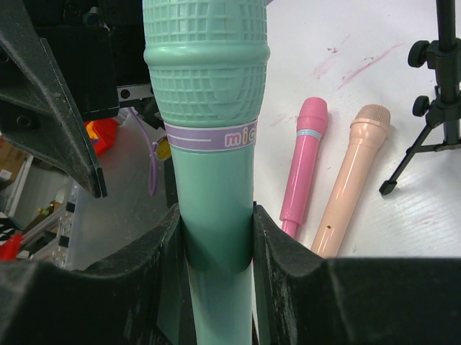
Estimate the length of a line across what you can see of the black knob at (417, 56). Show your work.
Real size ≈ 2.2 cm
Edges: (415, 67), (420, 40)
Size in the image = √((420 − 415)² + (67 − 40)²) = 27 px
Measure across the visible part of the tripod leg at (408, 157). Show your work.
Real size ≈ 9.6 cm
Edges: (382, 194), (430, 127)
Size in the image = √((430 − 382)² + (194 − 127)²) = 82 px
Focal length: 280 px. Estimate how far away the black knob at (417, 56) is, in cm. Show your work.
Distance from the camera = focal length × real size / size in the image = 280 × 2.2 / 27 = 22.8 cm
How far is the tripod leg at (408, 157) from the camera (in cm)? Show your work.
Distance from the camera = focal length × real size / size in the image = 280 × 9.6 / 82 = 32.8 cm
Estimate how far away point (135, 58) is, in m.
0.178
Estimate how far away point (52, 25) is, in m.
0.136
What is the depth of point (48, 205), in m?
2.331
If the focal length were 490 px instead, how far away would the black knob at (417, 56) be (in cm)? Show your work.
Distance from the camera = focal length × real size / size in the image = 490 × 2.2 / 27 = 39.9 cm
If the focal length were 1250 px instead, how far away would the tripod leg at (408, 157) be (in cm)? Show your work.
Distance from the camera = focal length × real size / size in the image = 1250 × 9.6 / 82 = 146.3 cm
